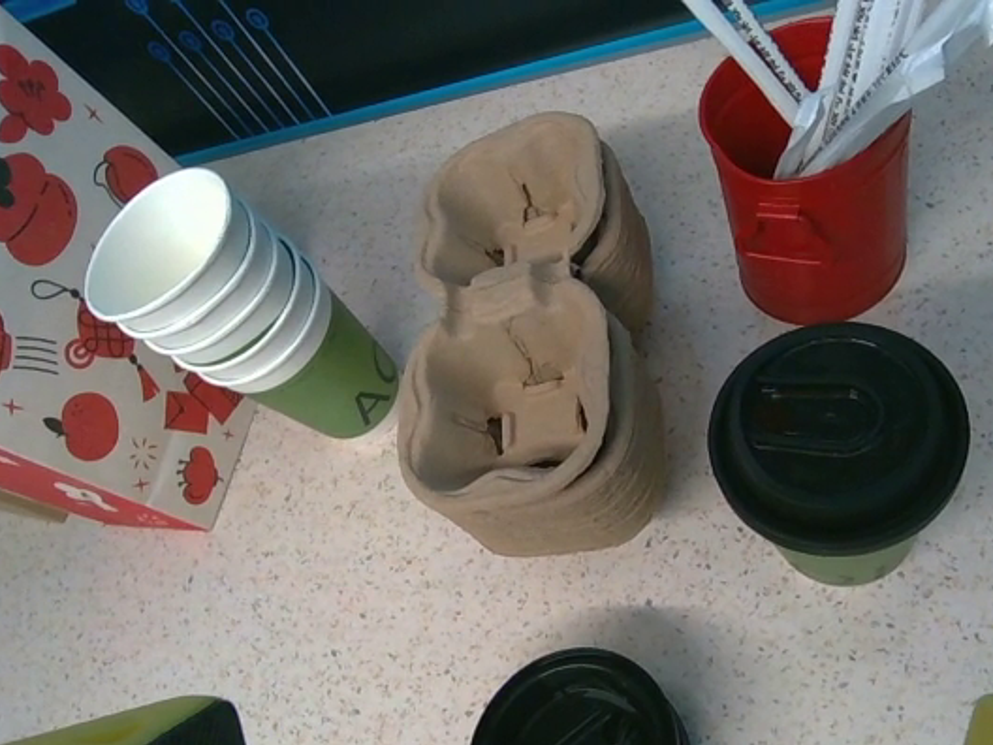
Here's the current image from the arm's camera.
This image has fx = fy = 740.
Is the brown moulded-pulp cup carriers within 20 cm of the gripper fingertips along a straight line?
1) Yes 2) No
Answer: 2
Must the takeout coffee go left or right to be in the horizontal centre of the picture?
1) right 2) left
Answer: 2
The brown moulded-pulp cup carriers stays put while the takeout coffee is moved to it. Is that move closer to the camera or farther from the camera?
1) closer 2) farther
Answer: 2
